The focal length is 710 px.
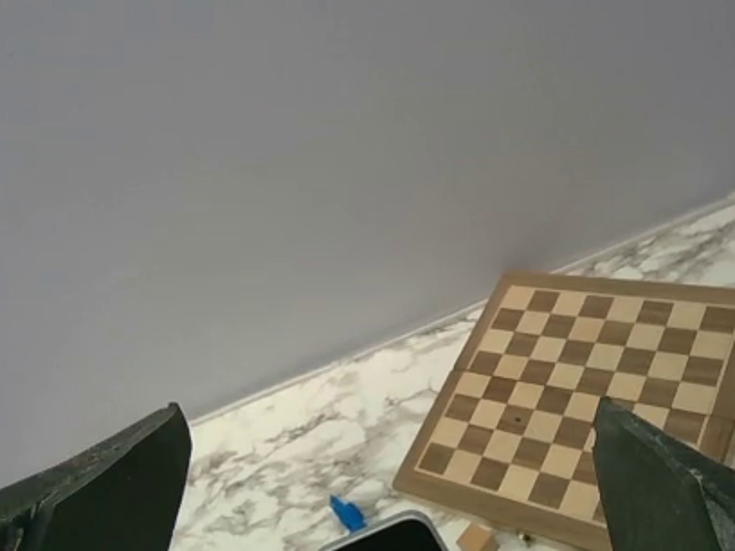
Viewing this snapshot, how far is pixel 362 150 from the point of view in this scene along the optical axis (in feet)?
2.331

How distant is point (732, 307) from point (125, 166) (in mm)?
592

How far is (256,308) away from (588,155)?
1.332ft

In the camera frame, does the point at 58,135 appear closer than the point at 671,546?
No

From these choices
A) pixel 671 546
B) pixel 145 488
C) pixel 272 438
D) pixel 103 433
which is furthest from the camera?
pixel 103 433

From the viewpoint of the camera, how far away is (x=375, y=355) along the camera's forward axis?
0.861 metres

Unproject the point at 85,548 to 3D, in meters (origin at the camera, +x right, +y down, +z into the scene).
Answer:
(-0.042, 0.040, 0.104)

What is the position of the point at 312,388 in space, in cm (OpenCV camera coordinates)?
(-6.7, 14.0, 87.7)

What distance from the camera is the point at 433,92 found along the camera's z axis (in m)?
0.677

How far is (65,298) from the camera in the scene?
80.2 centimetres

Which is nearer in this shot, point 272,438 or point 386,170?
point 386,170

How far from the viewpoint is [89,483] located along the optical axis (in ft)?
0.348

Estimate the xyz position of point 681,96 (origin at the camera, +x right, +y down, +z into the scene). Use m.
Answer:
(0.312, -0.178, 0.694)

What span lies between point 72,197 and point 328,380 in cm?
35.1

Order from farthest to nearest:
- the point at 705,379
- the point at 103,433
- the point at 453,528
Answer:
1. the point at 103,433
2. the point at 453,528
3. the point at 705,379

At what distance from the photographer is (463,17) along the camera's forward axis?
2.078 feet

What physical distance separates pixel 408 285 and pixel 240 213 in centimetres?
20.9

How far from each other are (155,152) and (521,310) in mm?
405

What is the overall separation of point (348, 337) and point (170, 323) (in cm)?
21.0

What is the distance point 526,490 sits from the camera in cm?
61.1

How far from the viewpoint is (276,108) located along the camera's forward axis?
67.7cm

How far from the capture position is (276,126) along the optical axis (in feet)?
2.261

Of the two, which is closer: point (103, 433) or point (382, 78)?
point (382, 78)
